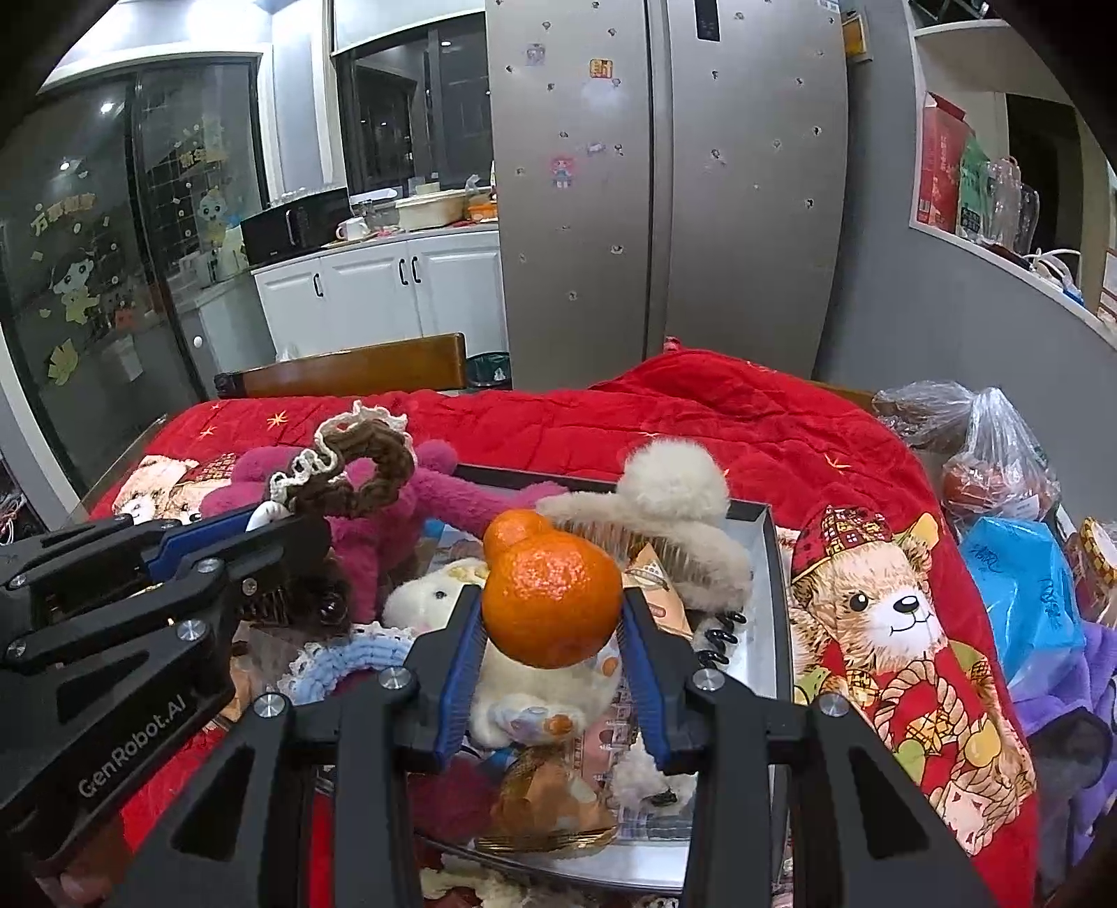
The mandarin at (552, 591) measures 3.5 cm across.
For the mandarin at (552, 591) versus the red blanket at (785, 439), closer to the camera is the mandarin.
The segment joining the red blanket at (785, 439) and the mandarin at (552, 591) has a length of 30.9 cm.
